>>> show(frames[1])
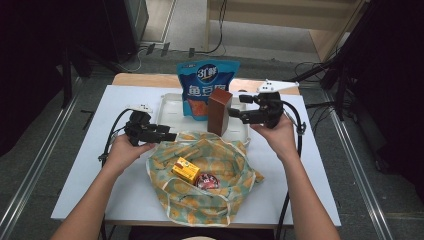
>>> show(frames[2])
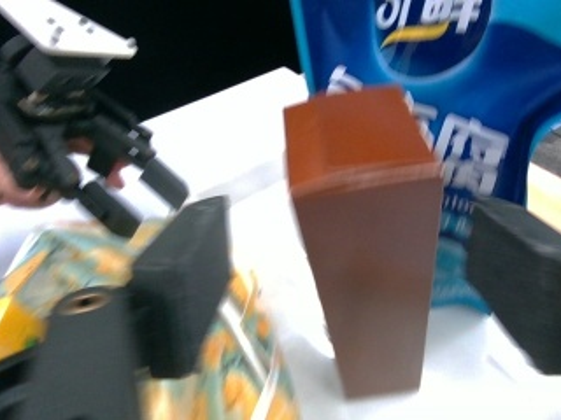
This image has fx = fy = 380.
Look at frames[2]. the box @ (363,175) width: 47 mm
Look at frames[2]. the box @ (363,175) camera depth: 118 mm
